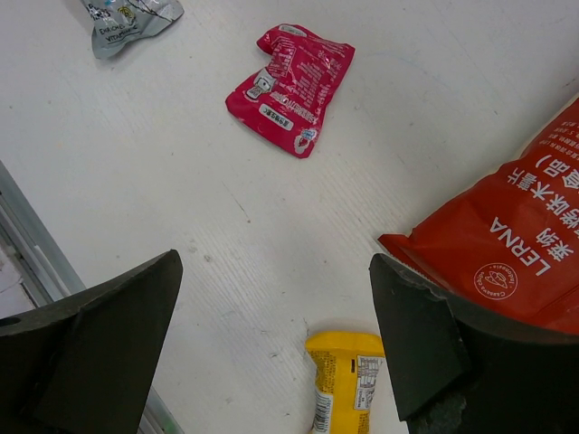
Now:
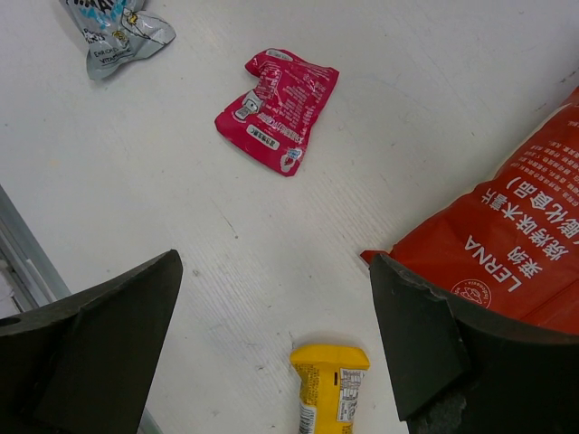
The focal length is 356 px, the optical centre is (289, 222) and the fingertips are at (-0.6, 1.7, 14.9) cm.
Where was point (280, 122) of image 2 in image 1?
[294, 100]
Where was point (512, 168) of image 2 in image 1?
[541, 146]
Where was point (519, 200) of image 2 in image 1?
[550, 179]
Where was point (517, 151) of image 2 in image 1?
[546, 128]
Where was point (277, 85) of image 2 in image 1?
[291, 62]
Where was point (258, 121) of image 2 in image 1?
[271, 100]
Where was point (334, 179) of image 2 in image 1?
[349, 161]
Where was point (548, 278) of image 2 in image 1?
out of view
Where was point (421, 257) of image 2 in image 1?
[442, 240]
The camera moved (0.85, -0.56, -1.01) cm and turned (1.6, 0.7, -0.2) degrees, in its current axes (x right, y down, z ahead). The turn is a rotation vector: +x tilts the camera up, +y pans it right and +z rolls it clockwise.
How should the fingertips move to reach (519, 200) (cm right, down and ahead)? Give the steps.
Match in image 1: (550, 179)
Lens distortion: small
Without the rotation = (550, 179) rotated by (-1.6, -0.7, 0.2) degrees = (543, 190)
Disparity in x = 543 − 519 = 24 px
Pixels from centre = 543 − 289 = 254 px
Depth = (focal length × move right − pixels from centre × move ahead) ÷ disparity = (356 × 0.85 − 254 × (-1.01)) ÷ 24 = (302.6 − (-256.54)) ÷ 24 = 559.14 ÷ 24 = 23.3 cm
Right of the camera ≈ 15.3 cm
Down from the camera ≈ -1.5 cm
Offset = (right, down, depth) − fingertips = (15.3, -1.5, 23.3) − (-0.6, 1.7, 14.9) = (15.9, -3.2, 8.4) cm
Is that point where the fingertips would close? no
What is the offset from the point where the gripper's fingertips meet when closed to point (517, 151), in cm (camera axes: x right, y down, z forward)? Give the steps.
Match in image 1: (546, 128)
Lens distortion: small
Without the rotation = (546, 128) rotated by (-1.6, -0.7, 0.2) degrees = (538, 140)
Disparity in x = 538 − 517 = 21 px
Pixels from centre = 538 − 289 = 249 px
Depth = (focal length × move right − pixels from centre × move ahead) ÷ disparity = (356 × 0.85 − 249 × (-1.01)) ÷ 21 = (302.6 − (-251.49)) ÷ 21 = 554.09 ÷ 21 = 26.4 cm
Right of the camera ≈ 17.2 cm
Down from the camera ≈ -5.3 cm
Offset = (right, down, depth) − fingertips = (17.2, -5.3, 26.4) − (-0.6, 1.7, 14.9) = (17.8, -7.0, 11.5) cm
Is that point where the fingertips would close? no
